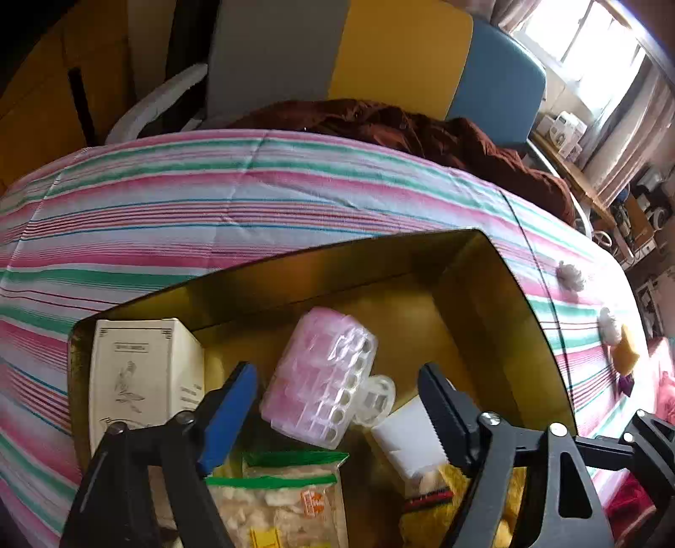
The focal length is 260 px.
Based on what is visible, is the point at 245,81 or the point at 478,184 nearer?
the point at 478,184

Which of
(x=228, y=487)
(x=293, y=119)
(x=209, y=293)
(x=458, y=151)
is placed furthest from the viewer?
(x=458, y=151)

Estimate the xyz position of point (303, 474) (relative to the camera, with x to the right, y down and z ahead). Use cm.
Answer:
(-1.6, 8.9, 10.6)

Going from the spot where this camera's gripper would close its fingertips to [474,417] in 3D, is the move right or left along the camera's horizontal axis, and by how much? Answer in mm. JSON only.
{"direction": "right", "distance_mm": 47}

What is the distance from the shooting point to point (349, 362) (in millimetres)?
125

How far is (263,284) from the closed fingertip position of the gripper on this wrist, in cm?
5.7

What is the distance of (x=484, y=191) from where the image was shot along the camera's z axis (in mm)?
301

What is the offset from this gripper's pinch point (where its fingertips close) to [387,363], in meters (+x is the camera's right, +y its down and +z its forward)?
(0.034, 0.010, 0.033)

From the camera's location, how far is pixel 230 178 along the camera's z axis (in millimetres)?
215

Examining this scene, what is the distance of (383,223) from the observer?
0.220 metres

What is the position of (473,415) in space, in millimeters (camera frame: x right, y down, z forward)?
(47, 41, 73)

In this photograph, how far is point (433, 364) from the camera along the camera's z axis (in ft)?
0.344

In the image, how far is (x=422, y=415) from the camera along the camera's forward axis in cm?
13.2

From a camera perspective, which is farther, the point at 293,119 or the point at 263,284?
the point at 293,119

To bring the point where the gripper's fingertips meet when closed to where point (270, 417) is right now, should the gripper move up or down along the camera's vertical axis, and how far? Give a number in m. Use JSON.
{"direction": "down", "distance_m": 0.023}

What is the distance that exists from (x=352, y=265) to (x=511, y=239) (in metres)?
0.240

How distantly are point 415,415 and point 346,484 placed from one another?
5.9 cm

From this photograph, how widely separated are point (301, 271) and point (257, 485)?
0.369 feet

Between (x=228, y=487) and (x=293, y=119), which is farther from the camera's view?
(x=293, y=119)

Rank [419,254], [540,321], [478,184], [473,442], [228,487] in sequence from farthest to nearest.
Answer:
[478,184] > [540,321] > [419,254] > [228,487] > [473,442]

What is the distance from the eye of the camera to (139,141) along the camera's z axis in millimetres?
231

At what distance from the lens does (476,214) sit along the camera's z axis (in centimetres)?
26.5

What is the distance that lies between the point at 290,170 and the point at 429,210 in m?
0.146

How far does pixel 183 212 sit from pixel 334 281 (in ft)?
0.486

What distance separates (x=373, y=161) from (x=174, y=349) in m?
0.270

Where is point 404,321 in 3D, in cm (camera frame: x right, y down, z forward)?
(4.9, 1.9, 18.0)

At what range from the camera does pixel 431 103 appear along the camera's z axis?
604 mm
